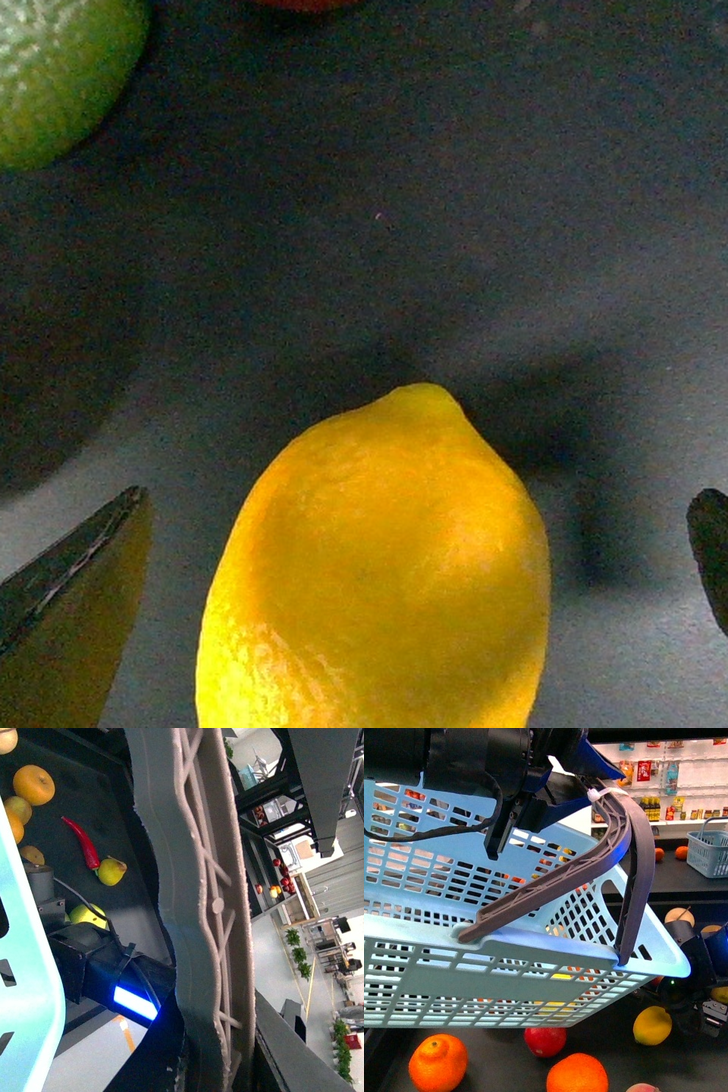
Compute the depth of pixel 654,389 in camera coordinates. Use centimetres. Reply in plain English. The image puts pixel 654,389 at a depth of 14.6 centimeters.
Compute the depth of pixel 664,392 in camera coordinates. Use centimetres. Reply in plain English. The image puts pixel 664,392 at a depth of 14.6 centimeters.
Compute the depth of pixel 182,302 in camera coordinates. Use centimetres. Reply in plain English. The image puts pixel 182,302 at a depth of 17.5 centimeters.
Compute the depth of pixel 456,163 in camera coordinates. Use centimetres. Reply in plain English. The image puts pixel 456,163 at a depth of 16.1 centimeters.
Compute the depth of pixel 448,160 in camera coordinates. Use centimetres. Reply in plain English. The image puts pixel 448,160 at a depth of 16.1 centimeters.
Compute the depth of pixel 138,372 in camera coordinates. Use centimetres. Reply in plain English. The image puts pixel 138,372 at a depth of 17.7 centimeters.
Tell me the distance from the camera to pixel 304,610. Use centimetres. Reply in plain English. The depth at pixel 304,610 is 9.5 centimeters.
